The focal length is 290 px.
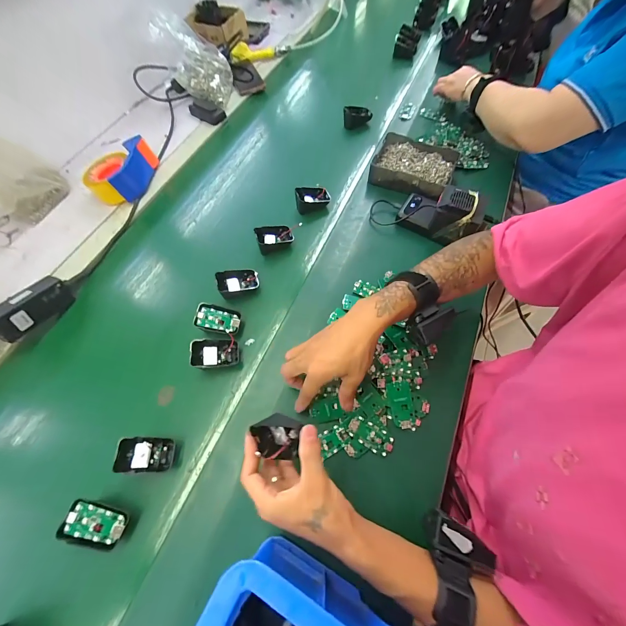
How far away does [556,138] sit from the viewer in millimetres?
547

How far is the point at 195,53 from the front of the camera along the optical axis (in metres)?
0.758

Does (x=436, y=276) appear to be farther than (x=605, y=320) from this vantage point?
Yes

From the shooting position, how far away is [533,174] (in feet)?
2.239

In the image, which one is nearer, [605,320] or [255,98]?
[605,320]

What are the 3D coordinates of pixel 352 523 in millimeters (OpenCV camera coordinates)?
(39, 209, 290)

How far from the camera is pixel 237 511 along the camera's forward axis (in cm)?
39.5

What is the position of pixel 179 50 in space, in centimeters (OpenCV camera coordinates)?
(-33.4, -65.8, 73.1)

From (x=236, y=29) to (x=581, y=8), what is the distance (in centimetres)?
126.5

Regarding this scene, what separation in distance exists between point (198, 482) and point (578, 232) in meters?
0.521

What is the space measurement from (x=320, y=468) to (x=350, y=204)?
1.596 ft

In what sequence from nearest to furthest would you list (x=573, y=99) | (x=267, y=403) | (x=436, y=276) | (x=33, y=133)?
1. (x=436, y=276)
2. (x=267, y=403)
3. (x=573, y=99)
4. (x=33, y=133)

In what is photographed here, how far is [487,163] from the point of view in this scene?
64.5cm

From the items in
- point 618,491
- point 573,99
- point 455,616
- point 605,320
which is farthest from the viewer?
point 573,99

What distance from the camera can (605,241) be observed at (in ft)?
0.837

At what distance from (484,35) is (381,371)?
1.094 metres

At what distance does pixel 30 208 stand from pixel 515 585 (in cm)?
101.4

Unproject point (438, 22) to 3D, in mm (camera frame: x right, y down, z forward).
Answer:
(422, -981, 984)

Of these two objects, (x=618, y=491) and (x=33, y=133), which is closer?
(x=618, y=491)

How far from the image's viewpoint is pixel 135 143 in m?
0.631

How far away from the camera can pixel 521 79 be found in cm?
81.8

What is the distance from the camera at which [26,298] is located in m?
0.468

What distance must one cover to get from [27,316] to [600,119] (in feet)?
3.348
